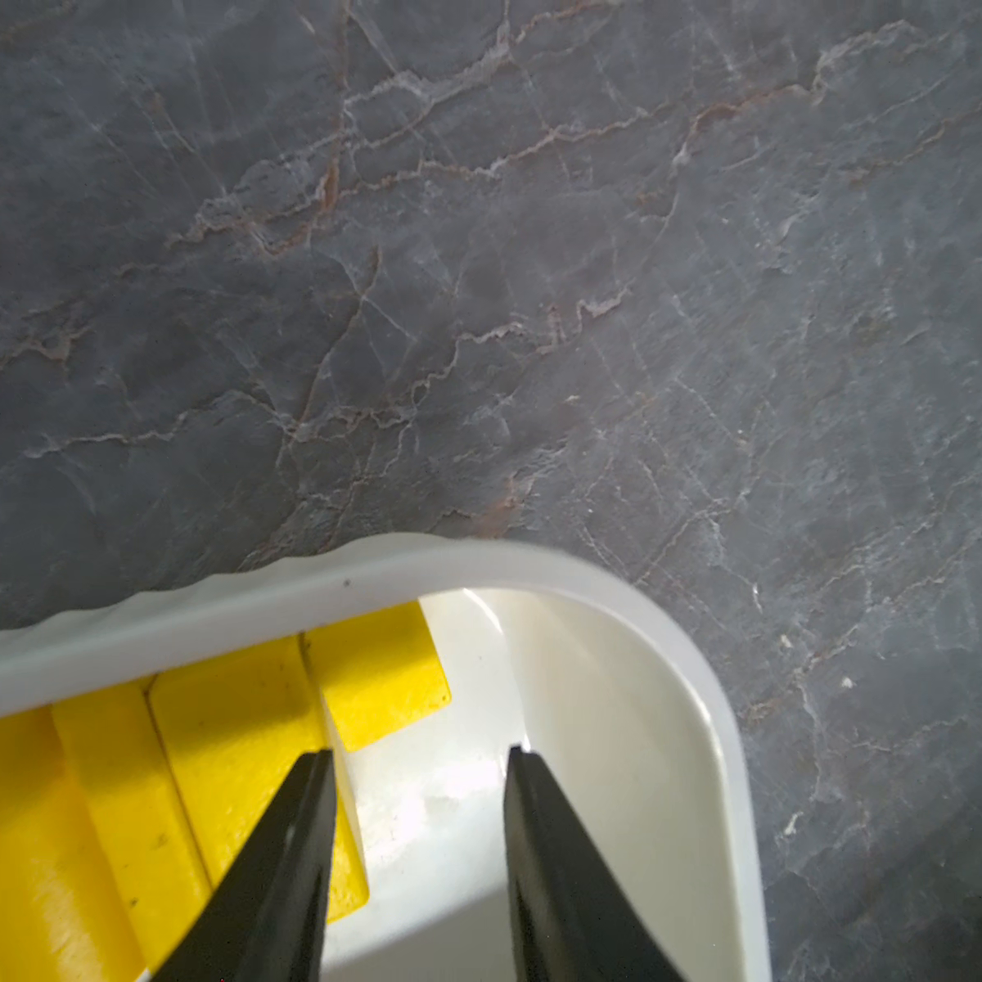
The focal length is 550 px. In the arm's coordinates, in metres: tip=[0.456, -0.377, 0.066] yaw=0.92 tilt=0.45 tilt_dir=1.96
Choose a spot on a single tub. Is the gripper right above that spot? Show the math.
Single tub: pixel (218, 612)
Going straight down, the gripper lands at: (390, 725)
Error right in the image ≈ -0.029 m
Error up in the image ≈ 0.037 m
Image right, in the arm's axes = (cos(yaw), sin(yaw)) = (cos(0.92), sin(0.92)) = (0.606, 0.796)
Image up, in the arm's axes = (-sin(yaw), cos(yaw)) = (-0.796, 0.606)
Move = error right × image right + error up × image up = -0.029 × (0.606, 0.796) + 0.037 × (-0.796, 0.606) = (-0.047, -0.001) m
New position = tip + move = (0.456, -0.377) + (-0.047, -0.001) = (0.409, -0.378) m
Distance to move = √((-0.047)² + (-0.001)²) = 0.047 m
Lined up (within 0.02 m)? 0.047 ≥ 0.02, so no
